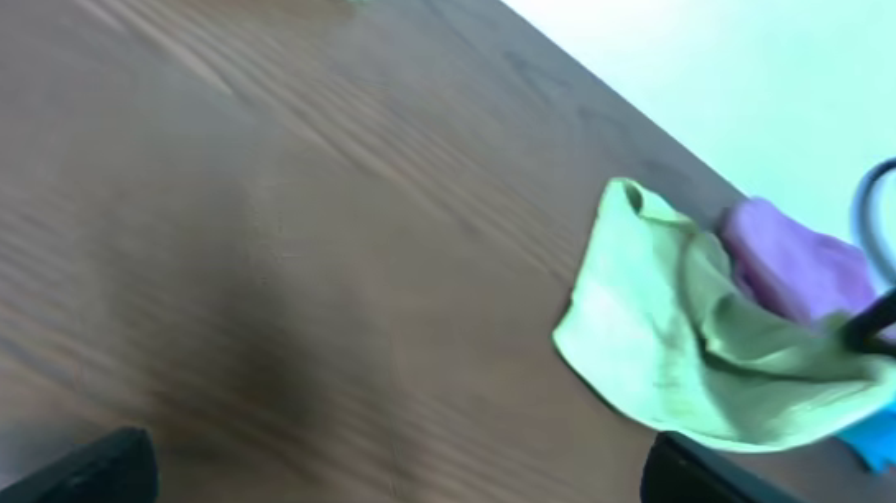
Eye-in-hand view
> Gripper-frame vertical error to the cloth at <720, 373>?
down: 180 millimetres
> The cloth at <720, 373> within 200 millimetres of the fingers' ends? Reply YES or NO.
NO
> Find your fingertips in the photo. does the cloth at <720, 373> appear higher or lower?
higher
